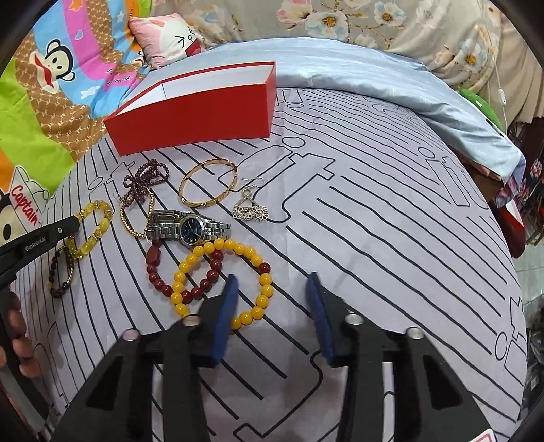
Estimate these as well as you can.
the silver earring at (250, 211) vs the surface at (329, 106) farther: the surface at (329, 106)
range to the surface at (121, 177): 20.6 cm
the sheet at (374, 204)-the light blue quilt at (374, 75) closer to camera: the sheet
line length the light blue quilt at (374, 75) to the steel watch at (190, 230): 53.1 cm
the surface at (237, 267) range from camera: 13.6 cm
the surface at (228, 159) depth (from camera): 19.8 cm
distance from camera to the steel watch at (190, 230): 14.3 cm
